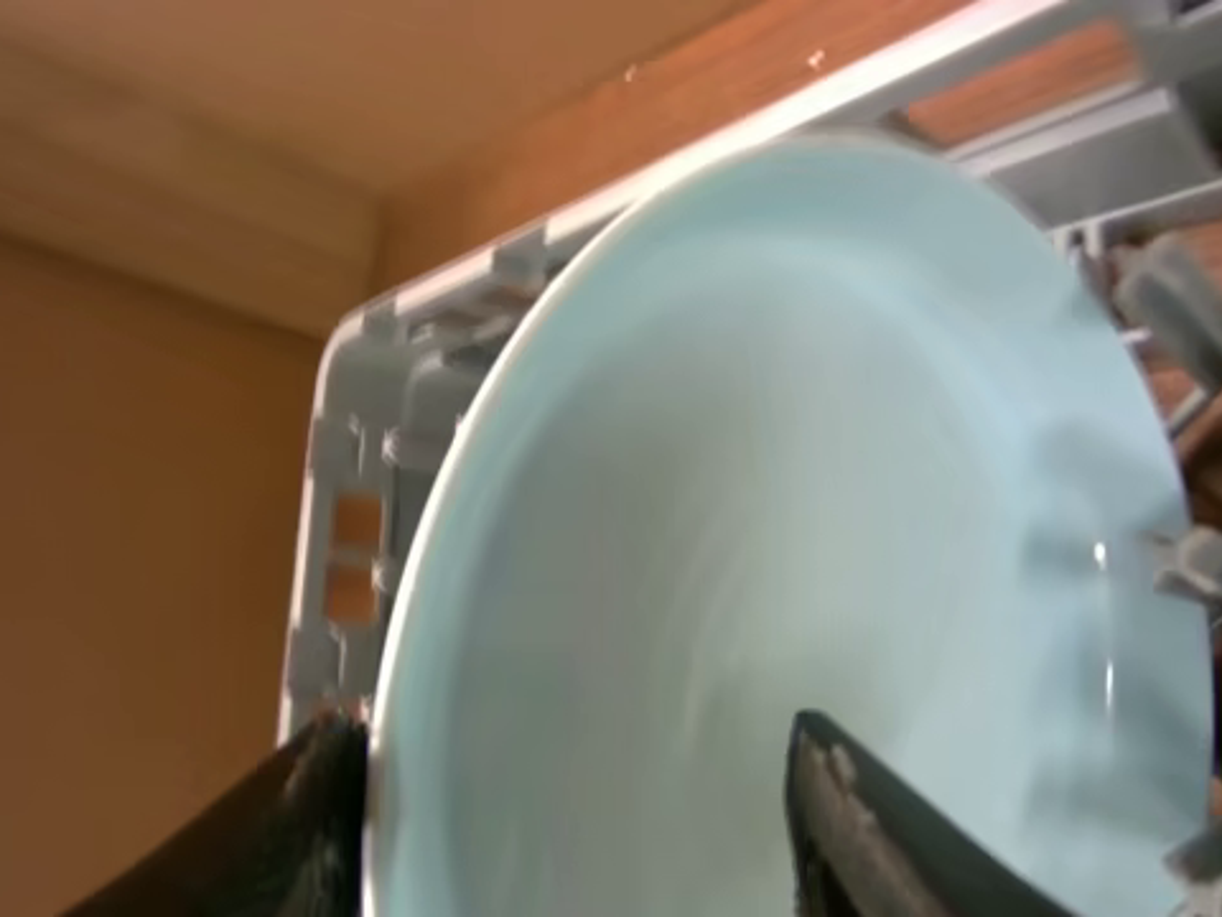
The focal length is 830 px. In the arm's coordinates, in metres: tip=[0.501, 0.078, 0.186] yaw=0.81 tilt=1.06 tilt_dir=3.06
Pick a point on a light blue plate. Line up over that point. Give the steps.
Light blue plate: pixel (739, 589)
Spot straight below the gripper: (1109, 728)
Gap right in the picture ≈ -0.008 m
Gap up in the picture ≈ 0.023 m
Picture right, in the arm's axes = (cos(yaw), sin(yaw)) = (cos(0.81), sin(0.81)) = (0.689, 0.724)
Picture up, in the arm's axes = (-sin(yaw), cos(yaw)) = (-0.724, 0.689)
Move = gap right × picture right + gap up × picture up = -0.008 × (0.689, 0.724) + 0.023 × (-0.724, 0.689) = (-0.022, 0.010) m
New position = tip + move = (0.501, 0.078) + (-0.022, 0.010) = (0.479, 0.088) m
Distance to move = √((-0.022)² + 0.010²) = 0.024 m
Already lined up (within 0.02 m)? 0.024 ≥ 0.02, so no
